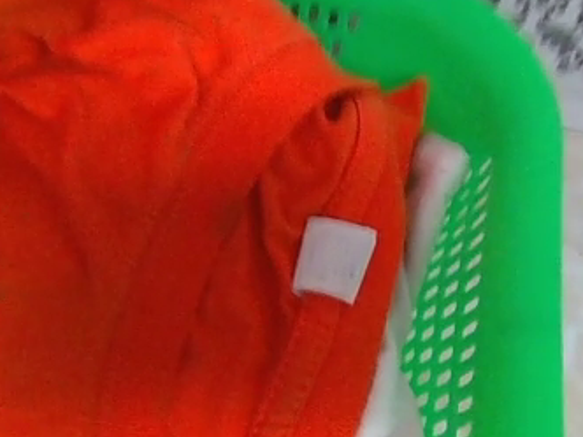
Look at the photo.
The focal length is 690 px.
Quick check: how far is the orange-red t-shirt near <32, 171> from the small white neck label near <338, 257>?
9 cm
how far away is the small white neck label near <338, 257> from the camera in this shot
20 cm
Let me know the depth of the orange-red t-shirt near <32, 171>.
18 cm
Order the point at <360, 258> and the point at <429, 50> by distance to the camera: which is closest?
The point at <360, 258>
How far from the point at <411, 111> is the point at <301, 337>?
10 cm
Which is the far one, the point at <411, 111> or the point at <106, 139>?
The point at <411, 111>
Give an estimate of the distance between the point at <106, 139> and the point at <489, 209>.
11 cm
